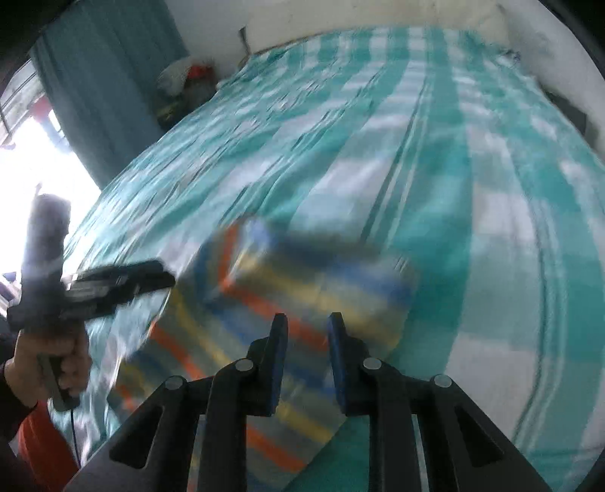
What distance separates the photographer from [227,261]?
22.0 cm

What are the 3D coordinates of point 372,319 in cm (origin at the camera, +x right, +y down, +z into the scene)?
(4.6, 4.1, 14.6)

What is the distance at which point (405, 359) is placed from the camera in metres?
0.124

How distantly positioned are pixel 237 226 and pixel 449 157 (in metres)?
0.275

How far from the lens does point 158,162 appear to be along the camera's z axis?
618 mm

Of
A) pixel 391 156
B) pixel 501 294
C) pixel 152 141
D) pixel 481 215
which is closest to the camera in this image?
pixel 501 294

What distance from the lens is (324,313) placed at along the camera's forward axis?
6.30 inches

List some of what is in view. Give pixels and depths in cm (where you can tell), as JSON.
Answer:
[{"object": "garment", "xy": [303, 287], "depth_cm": 17.8}, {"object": "teal curtain", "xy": [105, 83]}, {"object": "bedspread", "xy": [492, 189], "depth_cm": 18.3}]

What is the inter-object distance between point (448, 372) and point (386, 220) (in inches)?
5.39

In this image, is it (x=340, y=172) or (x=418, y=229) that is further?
(x=340, y=172)

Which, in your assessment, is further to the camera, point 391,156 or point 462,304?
point 391,156

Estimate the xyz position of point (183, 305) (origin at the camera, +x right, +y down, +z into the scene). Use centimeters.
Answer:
(-11.7, 4.6, 20.2)

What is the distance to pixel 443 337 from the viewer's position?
0.122m

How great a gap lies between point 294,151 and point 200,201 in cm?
16.2

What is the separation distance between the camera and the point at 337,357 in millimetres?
86

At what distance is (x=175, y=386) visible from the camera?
0.062m

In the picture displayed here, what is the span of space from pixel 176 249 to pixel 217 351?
0.530ft

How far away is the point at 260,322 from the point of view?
0.171 m
